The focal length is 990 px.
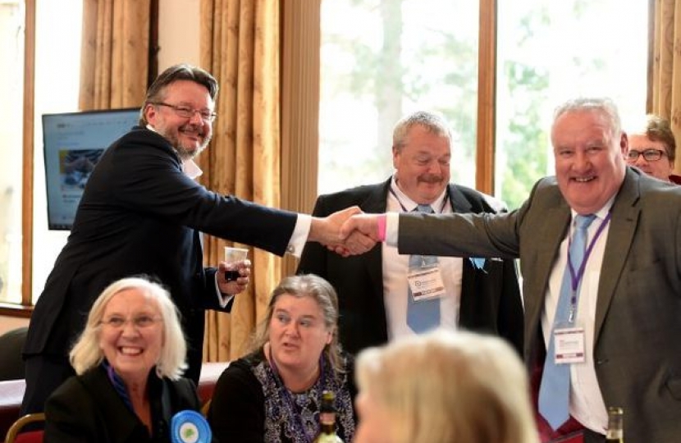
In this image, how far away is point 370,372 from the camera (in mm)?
1211

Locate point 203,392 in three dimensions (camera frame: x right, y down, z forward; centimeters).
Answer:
(-58, 72, 419)

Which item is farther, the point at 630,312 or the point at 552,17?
the point at 552,17

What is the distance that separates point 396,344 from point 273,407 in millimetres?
1929

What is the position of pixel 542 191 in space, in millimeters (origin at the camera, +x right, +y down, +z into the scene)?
(611, -90, 3004)

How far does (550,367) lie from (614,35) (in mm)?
2794

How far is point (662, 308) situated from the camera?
2.60m

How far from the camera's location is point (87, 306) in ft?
10.9

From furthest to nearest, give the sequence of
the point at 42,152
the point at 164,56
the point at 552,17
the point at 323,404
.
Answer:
the point at 42,152 → the point at 164,56 → the point at 552,17 → the point at 323,404

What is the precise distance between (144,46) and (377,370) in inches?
232

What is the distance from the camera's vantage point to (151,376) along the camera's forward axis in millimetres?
2887

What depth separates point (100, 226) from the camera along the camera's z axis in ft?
11.0

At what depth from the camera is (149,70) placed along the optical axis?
6.82 metres

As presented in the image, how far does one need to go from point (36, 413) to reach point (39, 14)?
18.0 ft

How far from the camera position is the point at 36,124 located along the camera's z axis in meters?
7.82

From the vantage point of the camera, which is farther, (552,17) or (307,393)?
(552,17)

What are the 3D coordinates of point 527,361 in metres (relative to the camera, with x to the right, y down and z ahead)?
(0.54, 0.40, 2.87)

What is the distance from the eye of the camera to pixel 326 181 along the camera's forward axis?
20.1 ft

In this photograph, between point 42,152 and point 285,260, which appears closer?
point 285,260

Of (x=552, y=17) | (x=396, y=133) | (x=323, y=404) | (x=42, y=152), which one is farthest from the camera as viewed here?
(x=42, y=152)

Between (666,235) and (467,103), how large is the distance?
3080 mm

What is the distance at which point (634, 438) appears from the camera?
262 centimetres

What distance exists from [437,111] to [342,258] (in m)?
2.19
